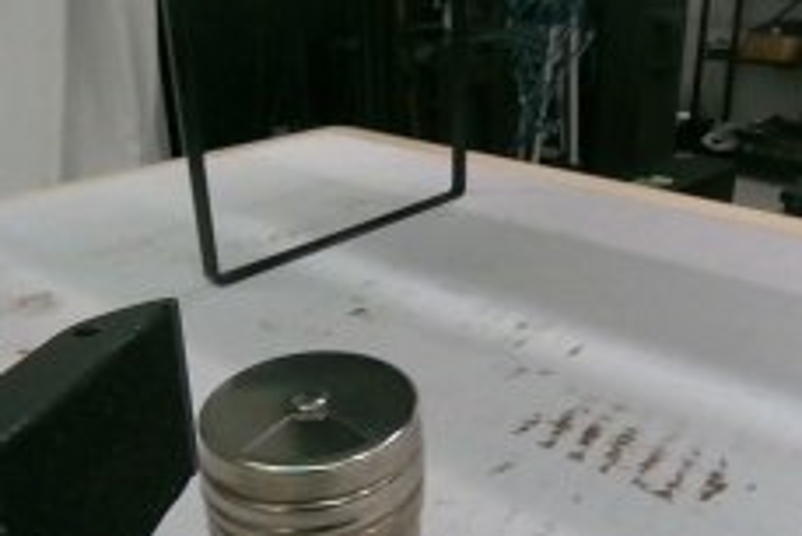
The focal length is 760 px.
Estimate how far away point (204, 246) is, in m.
0.380
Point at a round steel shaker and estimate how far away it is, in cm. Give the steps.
Location: (313, 429)
Endpoints: (213, 530), (416, 523)
Apparent size = sqrt((416 - 213)^2 + (530 - 523)^2) = 203 px
Real size: about 3.7 cm
Depth = focal length * real size / apparent size = 760 * 3.7 / 203 = 13.9 cm
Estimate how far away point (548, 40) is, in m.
2.376
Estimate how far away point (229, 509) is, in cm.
13.2
